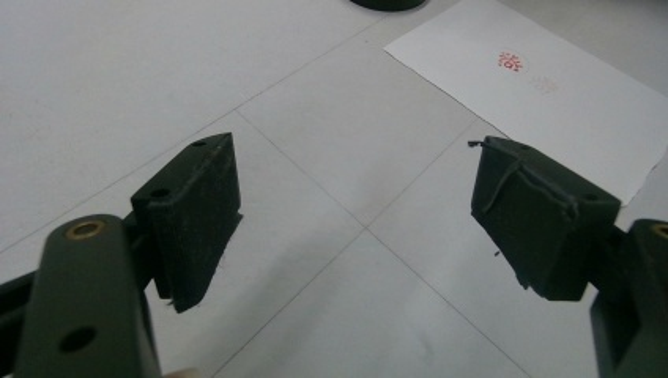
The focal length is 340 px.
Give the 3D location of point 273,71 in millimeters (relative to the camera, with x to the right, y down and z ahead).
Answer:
(-34, -67, 193)

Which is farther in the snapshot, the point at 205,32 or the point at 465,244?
the point at 205,32

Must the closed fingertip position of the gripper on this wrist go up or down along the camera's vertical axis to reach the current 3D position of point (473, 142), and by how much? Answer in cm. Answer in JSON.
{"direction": "up", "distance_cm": 1.9}

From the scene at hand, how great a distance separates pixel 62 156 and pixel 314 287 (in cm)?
13.0

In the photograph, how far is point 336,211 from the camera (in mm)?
152

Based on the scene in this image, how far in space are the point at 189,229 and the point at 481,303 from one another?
11.5 cm

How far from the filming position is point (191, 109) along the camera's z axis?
17.5 cm

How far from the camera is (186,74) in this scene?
0.615 feet

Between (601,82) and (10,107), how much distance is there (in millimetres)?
326

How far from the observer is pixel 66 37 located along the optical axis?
0.640 feet

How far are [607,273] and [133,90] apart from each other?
8.17 inches

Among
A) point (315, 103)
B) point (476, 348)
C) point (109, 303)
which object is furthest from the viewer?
point (315, 103)

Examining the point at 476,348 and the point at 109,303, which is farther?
the point at 476,348

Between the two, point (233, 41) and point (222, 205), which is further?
point (233, 41)

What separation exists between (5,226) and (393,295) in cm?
15.9

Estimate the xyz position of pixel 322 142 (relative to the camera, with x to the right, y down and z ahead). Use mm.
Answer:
(-6, -23, 171)

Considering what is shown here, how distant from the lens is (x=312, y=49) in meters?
0.205

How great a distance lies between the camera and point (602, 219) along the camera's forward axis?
0.237ft

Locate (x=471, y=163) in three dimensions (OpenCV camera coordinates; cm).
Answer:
(6.9, -1.3, 17.1)

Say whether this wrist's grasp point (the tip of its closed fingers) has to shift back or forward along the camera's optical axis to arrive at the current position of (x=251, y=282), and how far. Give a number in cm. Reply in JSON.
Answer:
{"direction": "forward", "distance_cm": 2.6}

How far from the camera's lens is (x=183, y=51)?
7.74 inches

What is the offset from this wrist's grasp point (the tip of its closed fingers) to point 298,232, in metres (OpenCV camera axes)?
(-0.020, 0.023, 0.038)

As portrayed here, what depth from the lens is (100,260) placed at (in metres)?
0.060

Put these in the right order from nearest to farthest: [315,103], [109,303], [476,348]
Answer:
[109,303], [476,348], [315,103]

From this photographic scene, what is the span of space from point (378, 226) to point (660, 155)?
162 millimetres

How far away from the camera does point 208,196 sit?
3.36 inches

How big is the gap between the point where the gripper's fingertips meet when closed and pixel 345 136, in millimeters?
70
